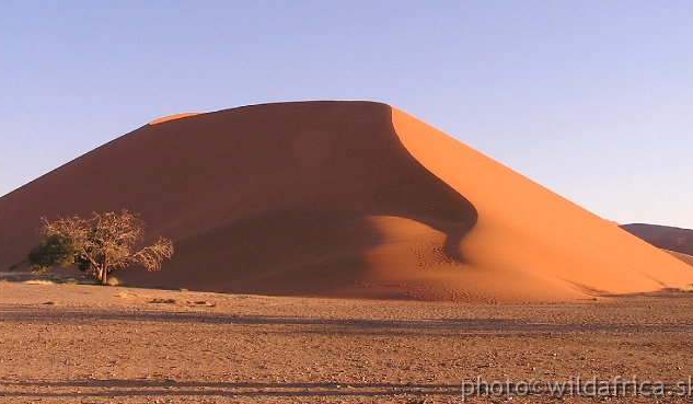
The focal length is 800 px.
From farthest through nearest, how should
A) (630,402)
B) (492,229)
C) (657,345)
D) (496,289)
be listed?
1. (492,229)
2. (496,289)
3. (657,345)
4. (630,402)

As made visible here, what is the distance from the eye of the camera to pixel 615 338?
14.9m

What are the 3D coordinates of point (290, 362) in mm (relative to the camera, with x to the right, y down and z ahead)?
(-788, 2270, 11287)

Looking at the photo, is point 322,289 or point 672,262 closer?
point 322,289

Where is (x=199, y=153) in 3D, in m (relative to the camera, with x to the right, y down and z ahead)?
(-10.97, -3.60, 59.52)

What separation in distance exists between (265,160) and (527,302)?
30.4 meters

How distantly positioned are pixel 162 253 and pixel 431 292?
14.1 meters

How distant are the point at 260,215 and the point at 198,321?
966 inches

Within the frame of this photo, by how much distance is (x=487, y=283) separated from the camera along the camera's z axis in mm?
28899

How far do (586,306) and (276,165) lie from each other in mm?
30111

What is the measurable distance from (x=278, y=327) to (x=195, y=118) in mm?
56444

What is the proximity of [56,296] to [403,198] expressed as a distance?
68.3 ft

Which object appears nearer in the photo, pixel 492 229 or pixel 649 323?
pixel 649 323

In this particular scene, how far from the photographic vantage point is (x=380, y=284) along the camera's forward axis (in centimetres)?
2930

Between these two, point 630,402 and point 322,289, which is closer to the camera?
point 630,402

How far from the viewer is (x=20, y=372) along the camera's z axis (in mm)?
9953

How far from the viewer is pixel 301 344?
44.5 feet

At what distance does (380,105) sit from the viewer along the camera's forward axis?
199ft

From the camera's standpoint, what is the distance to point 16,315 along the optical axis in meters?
17.4

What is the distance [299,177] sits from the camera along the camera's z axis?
4703 centimetres

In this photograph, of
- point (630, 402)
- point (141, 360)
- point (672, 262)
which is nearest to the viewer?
point (630, 402)

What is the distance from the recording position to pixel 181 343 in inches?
526

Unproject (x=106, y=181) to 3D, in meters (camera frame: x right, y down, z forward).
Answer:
(-18.16, -1.57, 60.16)
